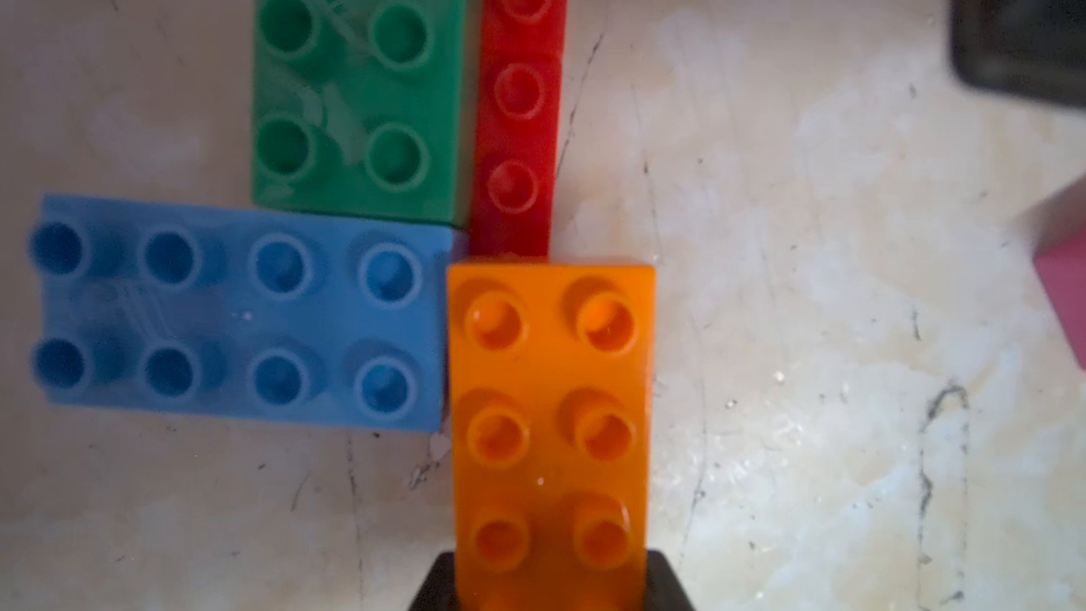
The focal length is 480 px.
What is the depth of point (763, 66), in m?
0.111
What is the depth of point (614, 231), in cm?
11.4
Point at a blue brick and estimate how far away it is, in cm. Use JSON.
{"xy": [213, 311], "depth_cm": 7.4}
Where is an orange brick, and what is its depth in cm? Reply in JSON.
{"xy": [550, 329], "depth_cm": 7.1}
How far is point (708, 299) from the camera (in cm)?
11.6
